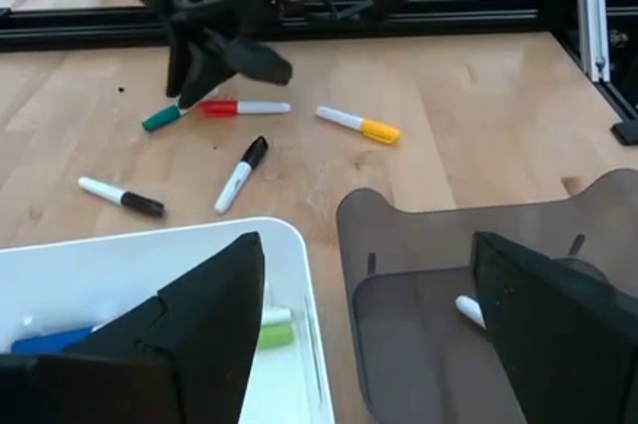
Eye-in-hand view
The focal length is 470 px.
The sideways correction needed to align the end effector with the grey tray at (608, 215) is 169 mm right.
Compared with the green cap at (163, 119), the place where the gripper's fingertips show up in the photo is lower.
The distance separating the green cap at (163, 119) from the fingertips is 380 mm.
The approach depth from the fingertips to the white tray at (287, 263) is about 135 mm.
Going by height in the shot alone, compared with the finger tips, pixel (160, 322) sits lower.
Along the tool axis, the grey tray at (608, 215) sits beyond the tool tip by 169 mm.
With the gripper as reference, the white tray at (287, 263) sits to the left.
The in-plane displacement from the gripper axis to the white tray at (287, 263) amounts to 30 mm left and 87 mm down.
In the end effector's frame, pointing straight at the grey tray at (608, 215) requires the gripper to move down.
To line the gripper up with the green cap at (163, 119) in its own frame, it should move 161 mm left and 55 mm down.
